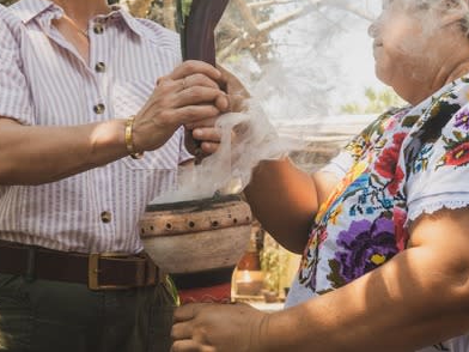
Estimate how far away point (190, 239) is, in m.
1.48
